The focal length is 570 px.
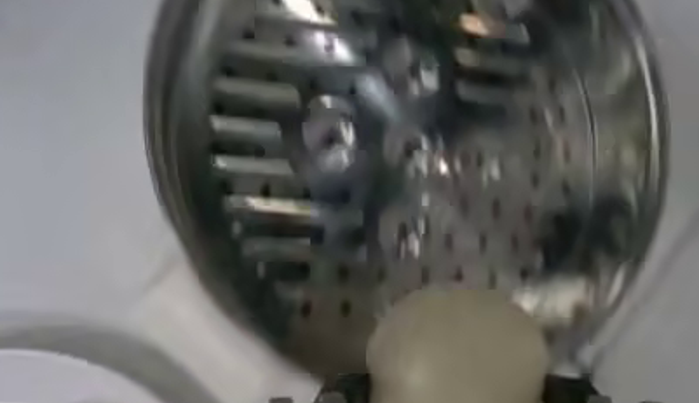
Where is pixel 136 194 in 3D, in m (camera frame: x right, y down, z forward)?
(-0.167, -0.004, 0.483)

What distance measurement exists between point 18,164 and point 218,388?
23.0cm

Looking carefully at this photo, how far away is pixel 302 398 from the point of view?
1.617ft

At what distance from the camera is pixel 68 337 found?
467mm

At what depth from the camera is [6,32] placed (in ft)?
1.567

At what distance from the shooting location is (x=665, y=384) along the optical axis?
0.533 meters

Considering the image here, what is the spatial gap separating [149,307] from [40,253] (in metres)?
0.087

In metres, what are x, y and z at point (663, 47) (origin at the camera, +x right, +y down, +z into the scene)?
(0.332, -0.163, 0.578)

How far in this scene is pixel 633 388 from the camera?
536 mm

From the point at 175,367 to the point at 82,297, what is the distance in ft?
0.291

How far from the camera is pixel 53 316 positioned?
0.466m

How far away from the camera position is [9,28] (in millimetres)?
478

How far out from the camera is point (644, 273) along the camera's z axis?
0.566 metres

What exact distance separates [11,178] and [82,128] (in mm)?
63

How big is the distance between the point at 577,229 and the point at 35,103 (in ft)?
1.372

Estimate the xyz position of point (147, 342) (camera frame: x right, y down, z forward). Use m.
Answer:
(-0.161, 0.114, 0.476)

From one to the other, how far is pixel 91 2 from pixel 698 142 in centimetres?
59.2

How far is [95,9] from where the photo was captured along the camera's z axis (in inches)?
19.26
